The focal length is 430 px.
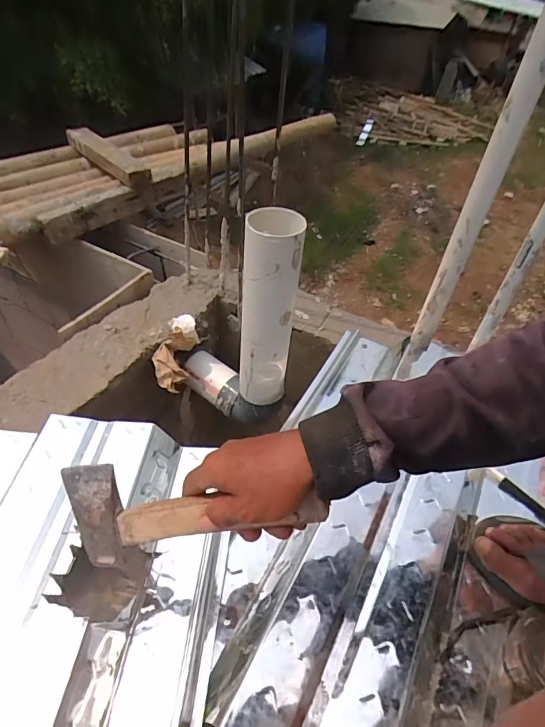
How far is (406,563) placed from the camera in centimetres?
48.2

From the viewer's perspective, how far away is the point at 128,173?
0.958 m

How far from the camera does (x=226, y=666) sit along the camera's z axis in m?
0.439

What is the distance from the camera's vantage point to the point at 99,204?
36.22 inches

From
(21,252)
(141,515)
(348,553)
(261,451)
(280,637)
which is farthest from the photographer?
(21,252)

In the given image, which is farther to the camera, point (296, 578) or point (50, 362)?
point (50, 362)

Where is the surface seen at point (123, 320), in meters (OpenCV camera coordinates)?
(-0.273, -0.080, 0.790)

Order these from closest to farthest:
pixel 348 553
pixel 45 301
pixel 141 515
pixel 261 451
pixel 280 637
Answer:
pixel 261 451 → pixel 141 515 → pixel 280 637 → pixel 348 553 → pixel 45 301

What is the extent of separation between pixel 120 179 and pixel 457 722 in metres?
1.101

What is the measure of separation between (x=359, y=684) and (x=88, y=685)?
0.814 ft

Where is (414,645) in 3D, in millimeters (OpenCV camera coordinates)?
(139, 277, 424)

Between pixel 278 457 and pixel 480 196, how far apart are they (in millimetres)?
467

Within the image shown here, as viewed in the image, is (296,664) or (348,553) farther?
(348,553)

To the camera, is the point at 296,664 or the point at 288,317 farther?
the point at 288,317

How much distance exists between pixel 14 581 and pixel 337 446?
386 millimetres

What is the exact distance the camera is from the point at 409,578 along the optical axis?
0.471m

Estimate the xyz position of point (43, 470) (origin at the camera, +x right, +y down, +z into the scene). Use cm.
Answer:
(-27.8, 12.9, 52.2)

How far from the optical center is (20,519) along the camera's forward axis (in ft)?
1.621

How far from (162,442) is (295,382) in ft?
1.254

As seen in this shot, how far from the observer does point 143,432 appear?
0.548m

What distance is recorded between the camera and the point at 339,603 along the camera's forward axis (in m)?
0.447

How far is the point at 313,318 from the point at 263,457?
21.14 inches

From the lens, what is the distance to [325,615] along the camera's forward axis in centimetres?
43.9
